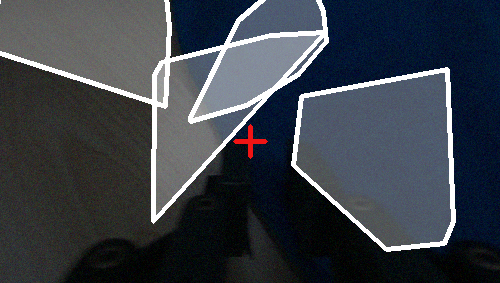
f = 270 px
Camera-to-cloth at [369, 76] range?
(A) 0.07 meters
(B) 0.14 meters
B

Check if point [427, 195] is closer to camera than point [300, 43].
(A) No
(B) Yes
B

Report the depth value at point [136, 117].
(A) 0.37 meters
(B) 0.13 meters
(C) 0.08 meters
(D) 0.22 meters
B

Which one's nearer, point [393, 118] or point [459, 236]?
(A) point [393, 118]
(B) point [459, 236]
B

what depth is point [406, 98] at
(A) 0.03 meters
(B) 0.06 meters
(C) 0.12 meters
C

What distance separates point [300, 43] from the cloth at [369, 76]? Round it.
0.04 meters

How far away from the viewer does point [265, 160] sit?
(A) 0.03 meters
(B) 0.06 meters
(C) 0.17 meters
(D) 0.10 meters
D

